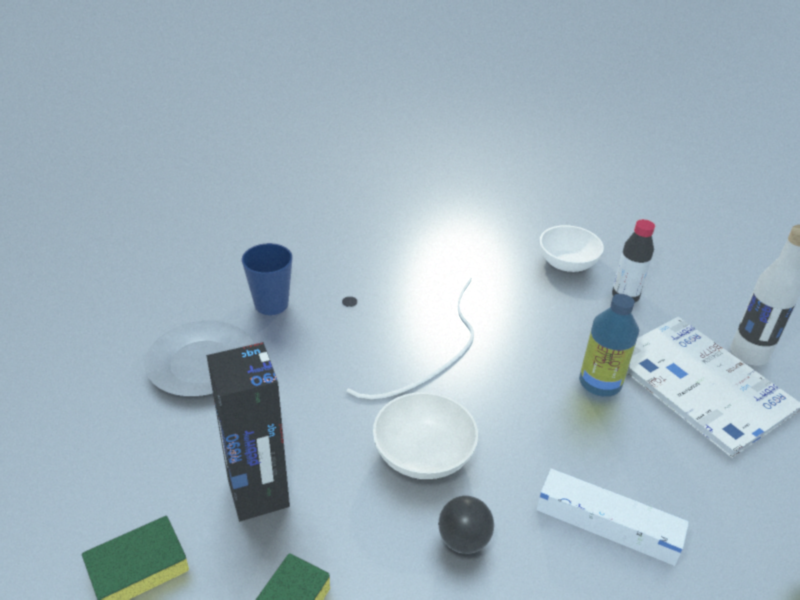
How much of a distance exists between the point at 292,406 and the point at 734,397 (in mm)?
636

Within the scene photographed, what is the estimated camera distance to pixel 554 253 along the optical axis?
1.413 metres

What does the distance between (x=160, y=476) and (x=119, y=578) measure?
0.165 meters

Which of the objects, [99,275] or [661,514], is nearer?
[661,514]

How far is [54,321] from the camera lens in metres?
1.239

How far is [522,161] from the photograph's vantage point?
1.669 m

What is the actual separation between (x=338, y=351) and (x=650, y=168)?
2.784ft

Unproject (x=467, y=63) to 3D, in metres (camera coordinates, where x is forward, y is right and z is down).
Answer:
(2.045, 0.175, -0.612)

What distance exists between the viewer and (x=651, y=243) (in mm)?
1254

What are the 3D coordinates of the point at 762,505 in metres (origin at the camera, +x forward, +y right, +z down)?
(1.016, 0.466, 0.264)

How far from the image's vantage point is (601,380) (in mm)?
1135

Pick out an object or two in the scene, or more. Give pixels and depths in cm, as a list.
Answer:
- box [250, 429]: 87.6 cm
- cup [268, 284]: 121.5 cm

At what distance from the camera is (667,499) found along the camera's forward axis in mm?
1019

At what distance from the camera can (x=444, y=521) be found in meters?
0.923

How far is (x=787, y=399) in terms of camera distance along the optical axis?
1143 millimetres

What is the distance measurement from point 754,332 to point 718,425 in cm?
17.3

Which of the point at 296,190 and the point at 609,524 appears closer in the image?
the point at 609,524

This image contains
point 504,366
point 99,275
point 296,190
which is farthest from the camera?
point 296,190
